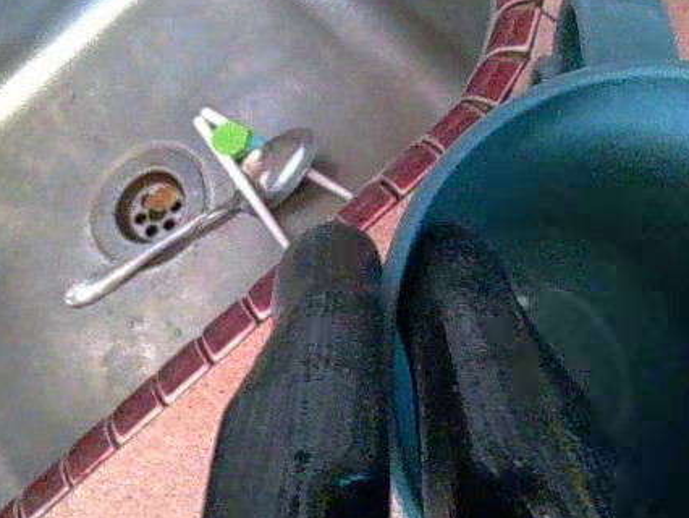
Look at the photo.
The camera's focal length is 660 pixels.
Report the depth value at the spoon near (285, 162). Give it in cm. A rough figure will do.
37 cm
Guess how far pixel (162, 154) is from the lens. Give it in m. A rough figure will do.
0.42 m
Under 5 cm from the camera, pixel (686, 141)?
no
